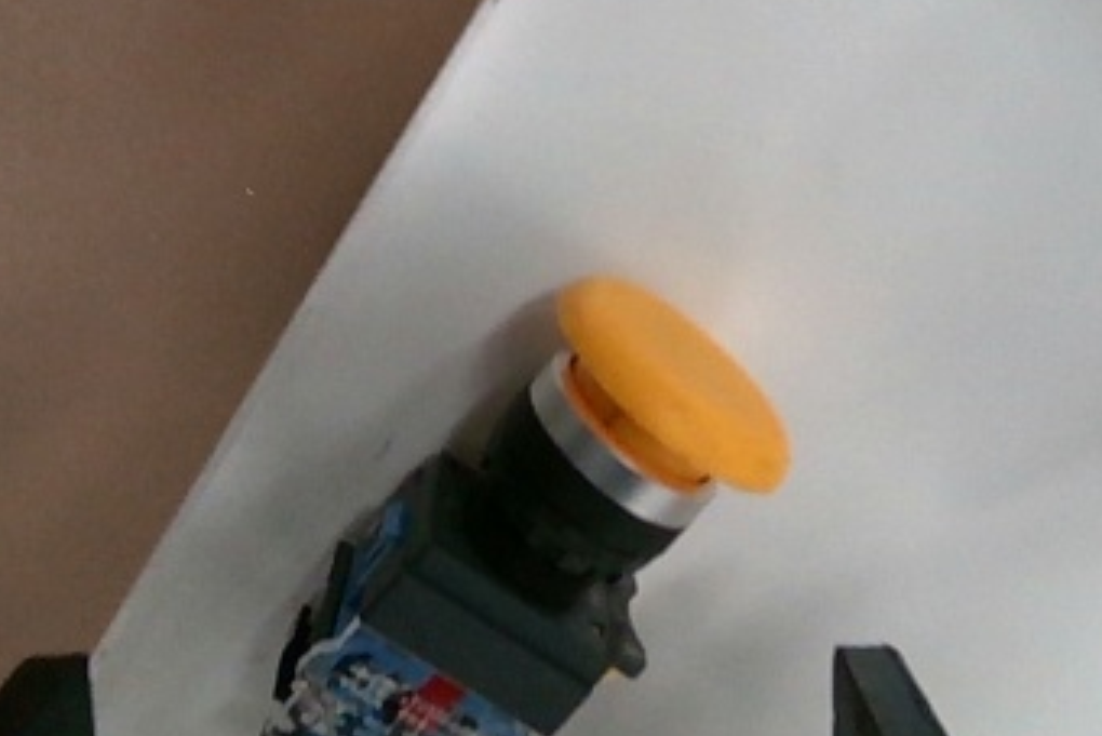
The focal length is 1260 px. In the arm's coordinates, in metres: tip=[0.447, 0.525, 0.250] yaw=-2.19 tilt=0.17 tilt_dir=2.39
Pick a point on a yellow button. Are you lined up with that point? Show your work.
Yellow button: pixel (588, 552)
Spot straight below the gripper: (477, 574)
Gap right in the image ≈ 0.017 m
Gap up in the image ≈ 0.000 m
Image right, in the arm's axes = (cos(yaw), sin(yaw)) = (cos(-2.19), sin(-2.19)) = (-0.580, -0.814)
Image up, in the arm's axes = (-sin(yaw), cos(yaw)) = (0.814, -0.580)
Move = gap right × image right + gap up × image up = 0.017 × (-0.580, -0.814) + 0.000 × (0.814, -0.580) = (-0.010, -0.014) m
Target = tip + move = (0.447, 0.525) + (-0.010, -0.014) = (0.437, 0.511) m
Length of the move = √((-0.010)² + (-0.014)²) = 0.017 m
Lined up (within 0.02 m)? 0.017 < 0.02, so yes
